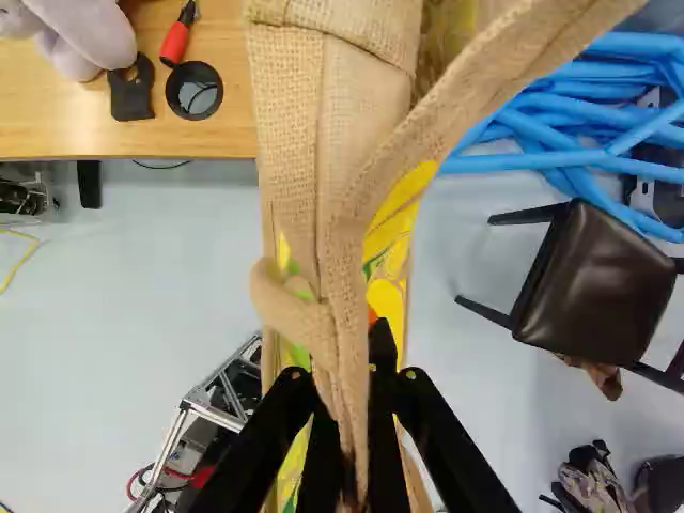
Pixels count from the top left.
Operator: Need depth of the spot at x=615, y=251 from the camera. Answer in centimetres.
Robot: 70 cm.
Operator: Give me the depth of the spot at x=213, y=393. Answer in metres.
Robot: 0.67 m.
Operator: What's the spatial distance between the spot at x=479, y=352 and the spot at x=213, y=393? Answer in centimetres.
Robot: 107 cm.
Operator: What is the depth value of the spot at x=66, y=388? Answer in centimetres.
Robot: 112 cm.
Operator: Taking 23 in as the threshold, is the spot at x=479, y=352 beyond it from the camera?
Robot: Yes.
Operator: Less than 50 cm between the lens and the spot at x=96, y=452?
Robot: No.
